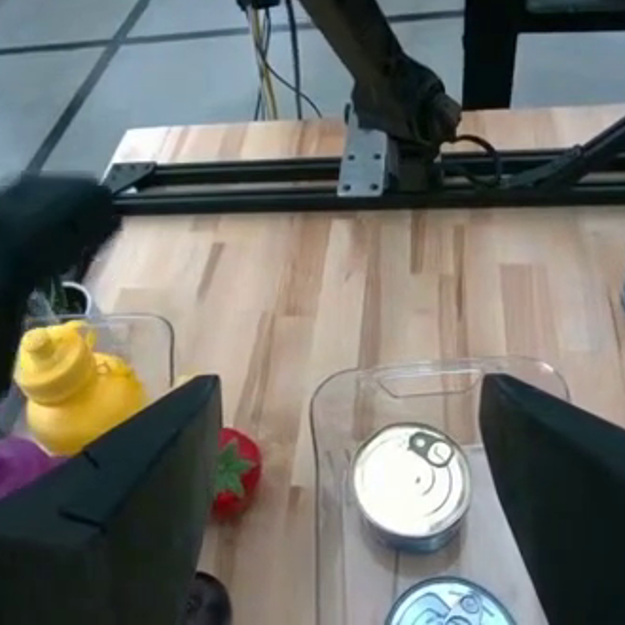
After a left-right flip of the picture, where would the yellow bottle seen at (x=80, y=387) sit relative to the red tomato seen at (x=237, y=474): left or right?
Answer: Right.
Is the tray seen at (x=427, y=391) neither right of the centre nor in the exact middle of the photo?
Answer: No.
Would shifting the yellow bottle seen at (x=80, y=387) a little to the left in the picture bring it closer to the red tomato seen at (x=237, y=474) there?
Answer: No.
